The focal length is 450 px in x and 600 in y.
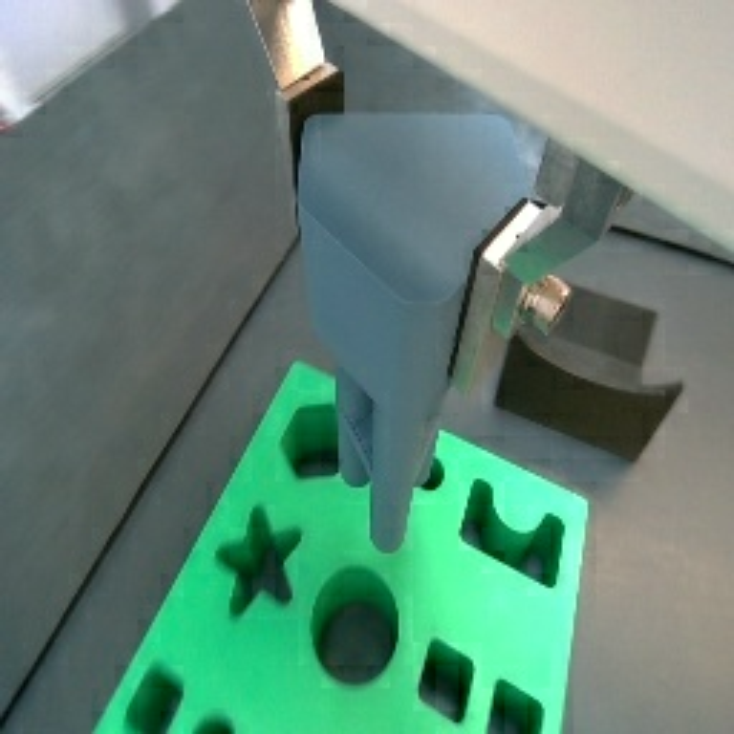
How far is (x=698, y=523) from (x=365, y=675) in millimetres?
266

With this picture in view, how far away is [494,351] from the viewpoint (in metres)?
0.426

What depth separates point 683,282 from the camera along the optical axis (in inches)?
18.21

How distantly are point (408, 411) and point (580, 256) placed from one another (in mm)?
411

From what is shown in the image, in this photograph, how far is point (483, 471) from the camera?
1.020ft

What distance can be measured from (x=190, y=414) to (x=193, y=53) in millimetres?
247

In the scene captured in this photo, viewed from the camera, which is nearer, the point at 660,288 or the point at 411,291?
the point at 411,291

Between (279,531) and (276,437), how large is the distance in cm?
5.5

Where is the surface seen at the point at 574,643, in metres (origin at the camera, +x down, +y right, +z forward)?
(0.139, 0.147, 0.301)

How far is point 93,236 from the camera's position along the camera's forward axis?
1.105 feet

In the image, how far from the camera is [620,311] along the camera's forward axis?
0.402m

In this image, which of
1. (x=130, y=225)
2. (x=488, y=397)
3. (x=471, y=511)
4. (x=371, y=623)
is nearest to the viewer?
(x=371, y=623)

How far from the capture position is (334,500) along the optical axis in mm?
304

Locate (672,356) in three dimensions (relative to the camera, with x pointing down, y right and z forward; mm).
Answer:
(-9, 294, 416)

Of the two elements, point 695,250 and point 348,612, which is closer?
point 348,612

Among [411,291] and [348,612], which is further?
[348,612]

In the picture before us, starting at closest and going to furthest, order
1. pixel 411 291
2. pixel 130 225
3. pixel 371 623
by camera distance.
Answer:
1. pixel 411 291
2. pixel 371 623
3. pixel 130 225

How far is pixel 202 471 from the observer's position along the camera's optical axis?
373 mm

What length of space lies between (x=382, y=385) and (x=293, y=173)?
6.0cm

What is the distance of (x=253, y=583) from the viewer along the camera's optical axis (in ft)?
1.063

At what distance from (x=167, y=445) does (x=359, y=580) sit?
0.197 meters

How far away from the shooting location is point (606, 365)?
0.407m

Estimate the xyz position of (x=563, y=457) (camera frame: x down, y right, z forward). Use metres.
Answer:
(0.054, 0.170, 0.370)
